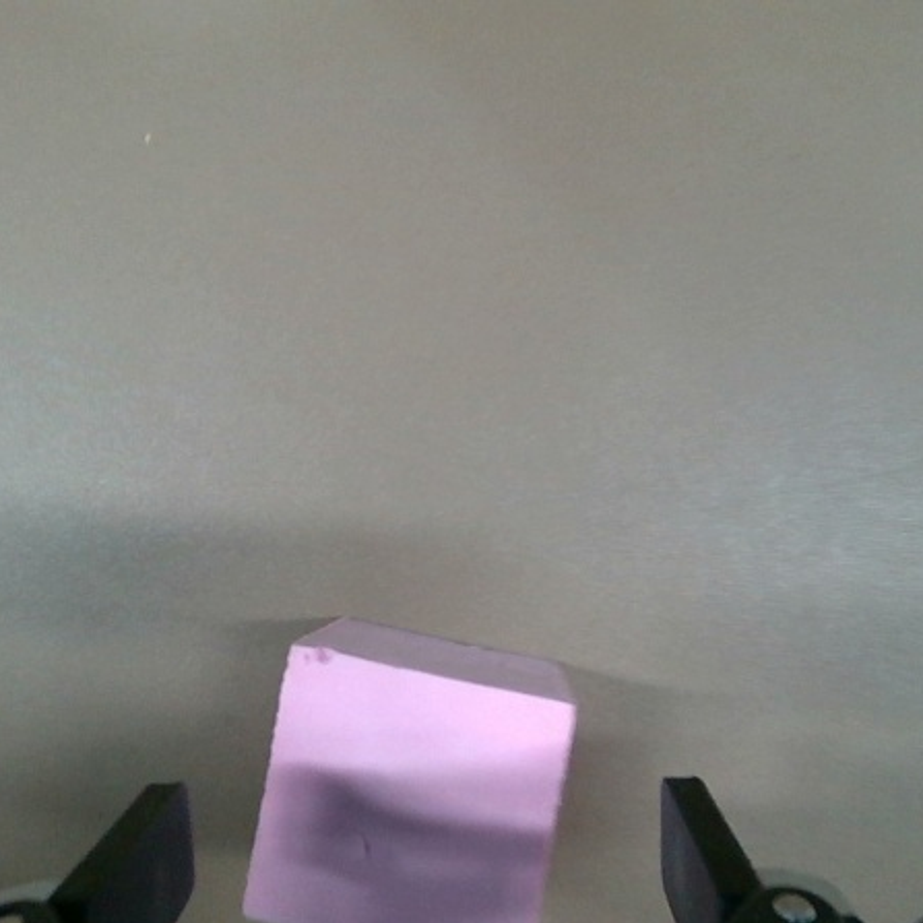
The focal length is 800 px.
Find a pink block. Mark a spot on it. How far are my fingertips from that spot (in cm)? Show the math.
Where the fingertips would meet: pixel (429, 789), depth ≈ 16.4 cm
Pink block: pixel (420, 754), depth ≈ 17.2 cm
Ahead = object depth - fingertip depth = 17.2 - 16.4 = 0.8 cm
Right of the fingertips ≈ -0.2 cm
Down from the fingertips ≈ -0.5 cm
Total distance = √(ahead² + right² + down²) = √(0.8² + (-0.2)² + (-0.5)²) = 1.0 cm
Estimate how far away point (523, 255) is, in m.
0.234
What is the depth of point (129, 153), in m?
0.240
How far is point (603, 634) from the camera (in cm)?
22.7
